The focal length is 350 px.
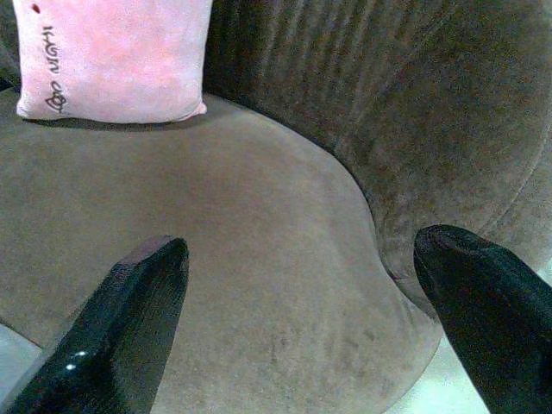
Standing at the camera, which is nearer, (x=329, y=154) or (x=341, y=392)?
(x=341, y=392)

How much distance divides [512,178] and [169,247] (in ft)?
1.24

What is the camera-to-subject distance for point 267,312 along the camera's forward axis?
406 mm

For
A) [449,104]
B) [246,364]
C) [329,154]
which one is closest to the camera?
[246,364]

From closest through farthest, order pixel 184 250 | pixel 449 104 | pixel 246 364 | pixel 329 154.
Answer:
pixel 184 250
pixel 246 364
pixel 449 104
pixel 329 154

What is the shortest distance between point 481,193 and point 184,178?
1.221 feet

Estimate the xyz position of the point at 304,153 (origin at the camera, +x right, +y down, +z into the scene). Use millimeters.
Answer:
(51, -84, 608)

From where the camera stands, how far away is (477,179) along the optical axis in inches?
14.82

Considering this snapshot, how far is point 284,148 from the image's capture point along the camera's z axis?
601 mm

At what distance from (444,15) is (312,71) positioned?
0.662 ft

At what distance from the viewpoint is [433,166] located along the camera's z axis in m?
0.43

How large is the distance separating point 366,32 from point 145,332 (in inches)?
21.70

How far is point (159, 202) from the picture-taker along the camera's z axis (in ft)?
1.50

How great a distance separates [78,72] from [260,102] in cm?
29.5

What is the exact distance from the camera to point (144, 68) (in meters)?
0.49

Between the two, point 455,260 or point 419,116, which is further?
point 419,116

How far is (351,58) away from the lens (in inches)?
21.21

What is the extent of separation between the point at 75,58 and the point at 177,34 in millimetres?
138

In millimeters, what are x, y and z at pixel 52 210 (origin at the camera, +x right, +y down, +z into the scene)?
(-273, 11, 424)

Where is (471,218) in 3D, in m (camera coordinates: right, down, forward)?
(0.210, 0.018, 0.369)

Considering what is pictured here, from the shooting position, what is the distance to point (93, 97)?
1.635 feet

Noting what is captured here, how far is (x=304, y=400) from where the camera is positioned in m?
0.38

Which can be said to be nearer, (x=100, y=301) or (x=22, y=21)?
(x=100, y=301)
